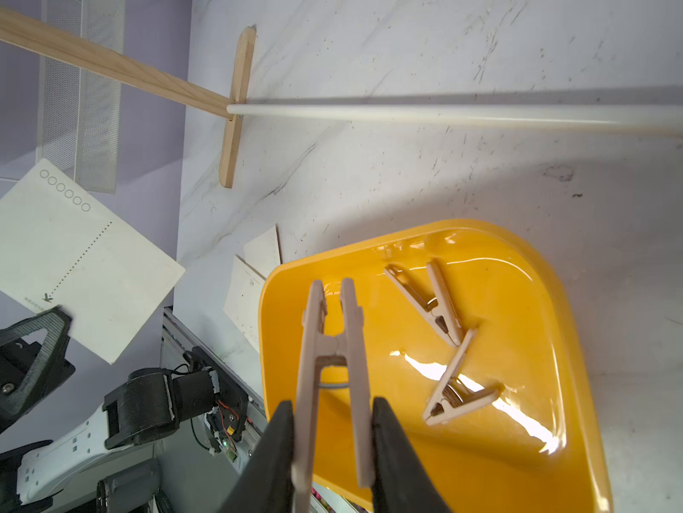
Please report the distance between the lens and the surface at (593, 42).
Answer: Around 6.7 inches
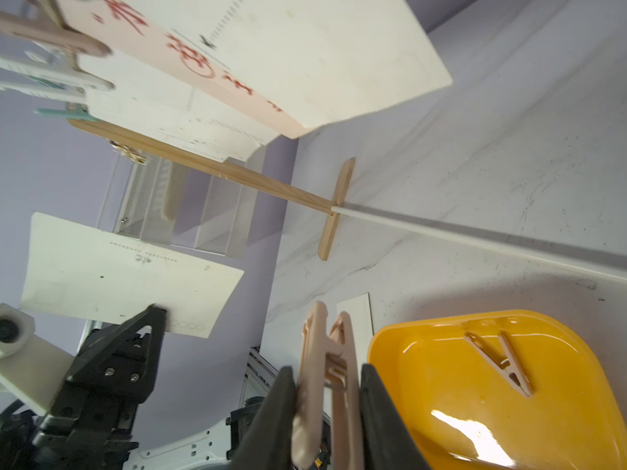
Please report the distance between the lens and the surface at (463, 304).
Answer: Around 13.6 inches
